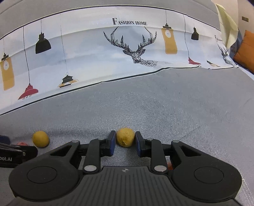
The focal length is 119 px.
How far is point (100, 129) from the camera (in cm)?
16.8
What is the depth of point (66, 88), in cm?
26.6
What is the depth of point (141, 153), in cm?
9.4
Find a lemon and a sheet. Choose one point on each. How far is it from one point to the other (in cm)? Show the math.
Lemon: at (125, 137), depth: about 12.7 cm
Sheet: at (95, 55), depth: about 33.6 cm
Offset across the image: about 21.2 cm
Depth offset = 33.6 - 12.7 = 20.9 cm
Total distance = sqrt(offset across the image^2 + depth offset^2) = sqrt(21.2^2 + 20.9^2) = 29.8 cm
